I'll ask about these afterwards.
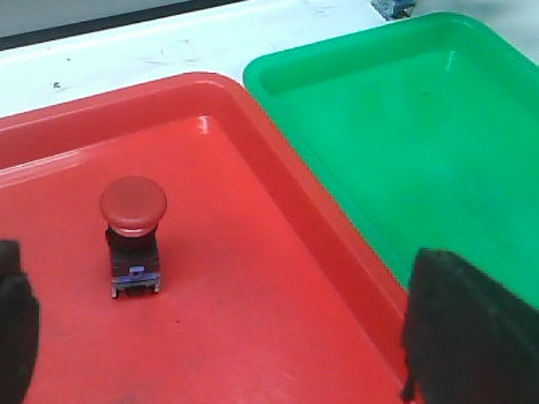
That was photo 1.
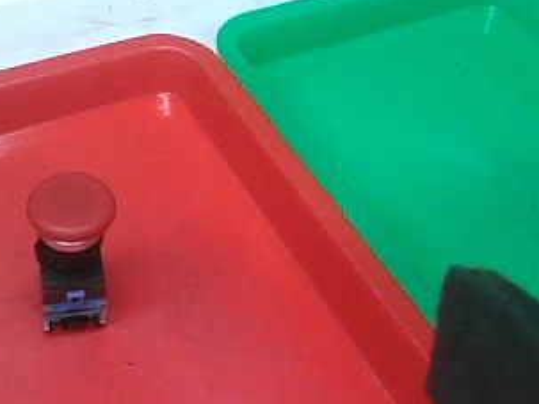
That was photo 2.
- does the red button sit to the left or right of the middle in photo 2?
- left
